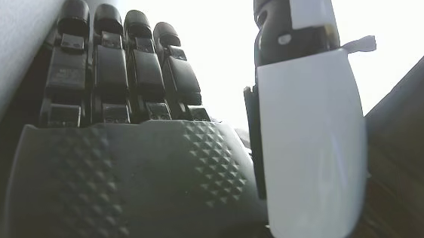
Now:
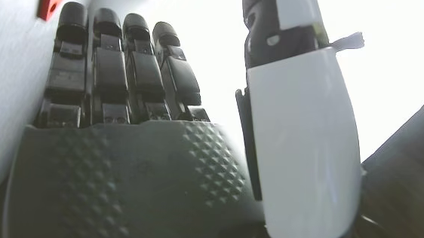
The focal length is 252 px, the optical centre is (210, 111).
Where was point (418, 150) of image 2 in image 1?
[387, 148]
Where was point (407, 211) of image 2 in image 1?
[376, 205]
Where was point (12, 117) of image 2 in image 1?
[1, 64]
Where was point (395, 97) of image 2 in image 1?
[364, 80]
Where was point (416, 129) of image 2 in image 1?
[386, 128]
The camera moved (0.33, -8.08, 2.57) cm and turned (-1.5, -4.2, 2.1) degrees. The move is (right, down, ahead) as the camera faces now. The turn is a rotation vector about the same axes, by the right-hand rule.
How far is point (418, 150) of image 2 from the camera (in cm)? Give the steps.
Match in image 1: (387, 148)
Lens distortion: too large to triangulate
Estimated depth ≈ 147.1 cm
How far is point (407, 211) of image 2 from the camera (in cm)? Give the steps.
Match in image 1: (376, 205)
Lens distortion: too large to triangulate
Estimated depth ≈ 142.9 cm
